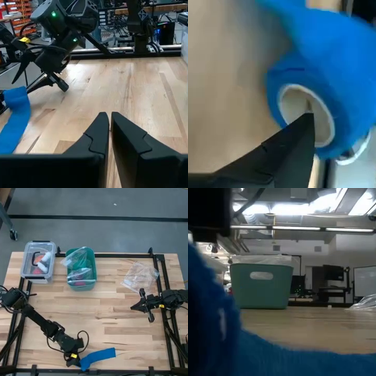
How far back from the lens is the bandage at 337,84?
[1] 102 mm
[2] 50 mm
Answer: 1
From this vantage point, how far off is pixel 236,128?
[1] 115 mm
[2] 207 mm
Answer: 1
Compute the depth of pixel 204,92 in camera coordinates.
[1] 104 mm
[2] 201 mm
Answer: 1
Pixel 211,113 vs pixel 274,60, which is nearer the lens?
[1] pixel 274,60
[2] pixel 211,113
Answer: 2
